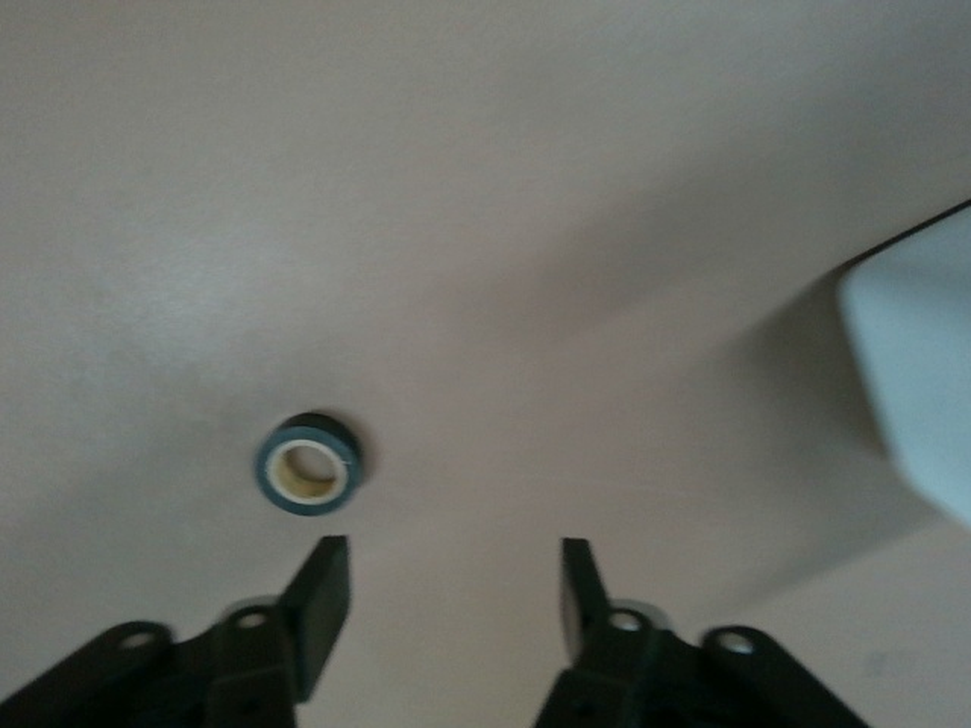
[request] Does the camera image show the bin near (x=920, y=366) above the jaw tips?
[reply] yes
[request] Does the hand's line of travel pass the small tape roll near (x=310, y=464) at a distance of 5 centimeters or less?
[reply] no
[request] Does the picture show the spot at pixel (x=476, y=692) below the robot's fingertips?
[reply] yes
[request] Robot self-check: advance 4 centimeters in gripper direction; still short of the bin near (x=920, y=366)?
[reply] yes
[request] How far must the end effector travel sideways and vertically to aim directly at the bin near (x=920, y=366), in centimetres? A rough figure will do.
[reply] right: 20 centimeters and up: 6 centimeters
